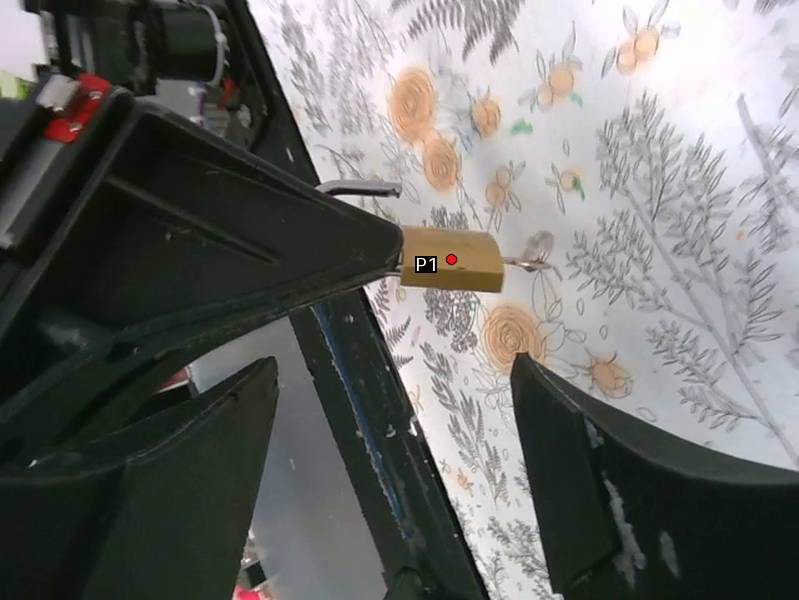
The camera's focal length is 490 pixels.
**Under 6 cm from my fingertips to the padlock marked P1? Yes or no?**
yes

